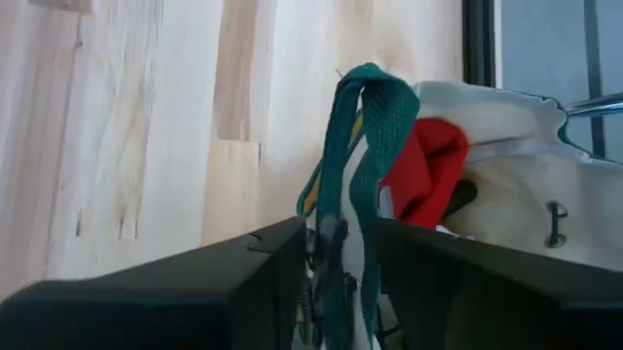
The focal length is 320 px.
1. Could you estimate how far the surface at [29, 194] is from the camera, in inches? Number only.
8.3
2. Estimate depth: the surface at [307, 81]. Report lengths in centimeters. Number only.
26.5
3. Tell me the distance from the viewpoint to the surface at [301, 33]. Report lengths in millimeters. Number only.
268
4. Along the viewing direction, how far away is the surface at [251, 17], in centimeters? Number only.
26.0
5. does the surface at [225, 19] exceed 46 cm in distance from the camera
no
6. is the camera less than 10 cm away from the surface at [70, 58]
no
